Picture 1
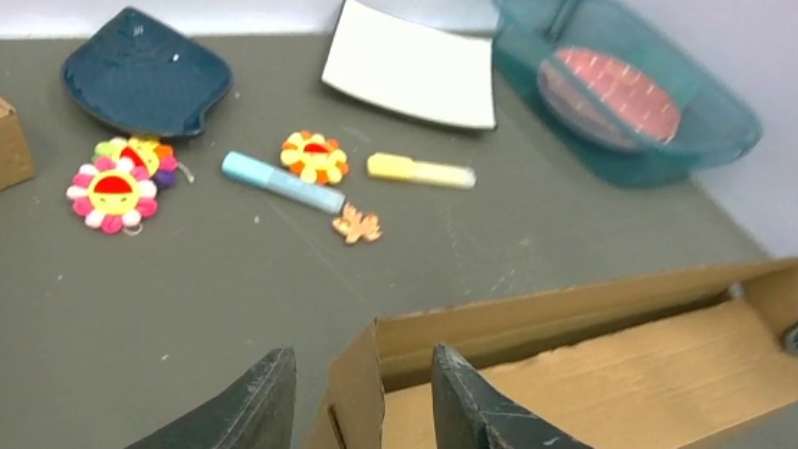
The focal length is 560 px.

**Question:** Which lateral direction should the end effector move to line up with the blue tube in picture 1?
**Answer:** Left.

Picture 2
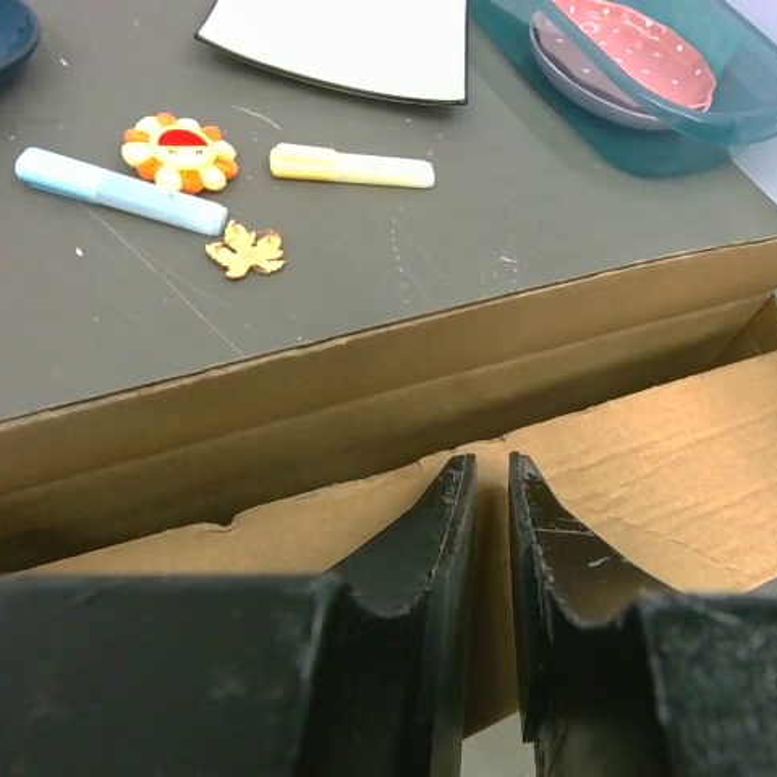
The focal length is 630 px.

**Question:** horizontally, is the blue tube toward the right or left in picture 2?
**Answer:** Left.

